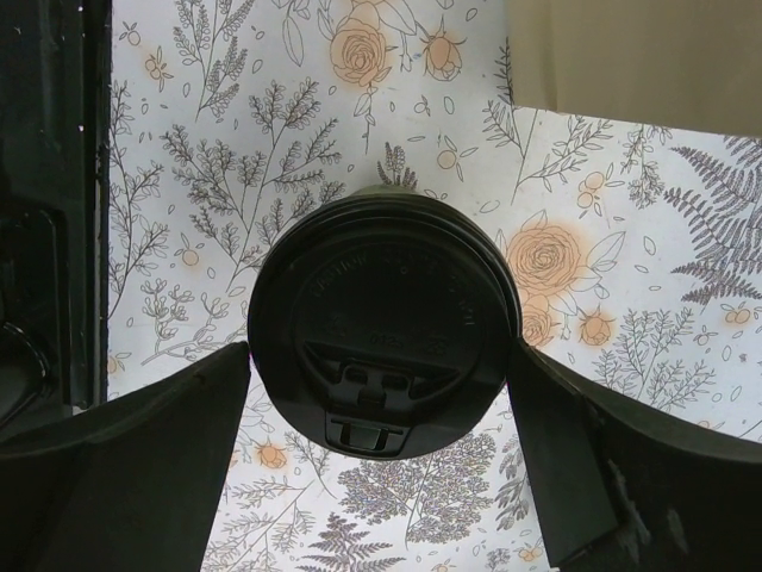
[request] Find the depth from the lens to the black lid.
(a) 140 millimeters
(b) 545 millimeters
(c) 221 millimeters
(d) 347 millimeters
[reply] a
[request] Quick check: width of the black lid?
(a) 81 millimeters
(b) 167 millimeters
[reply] a
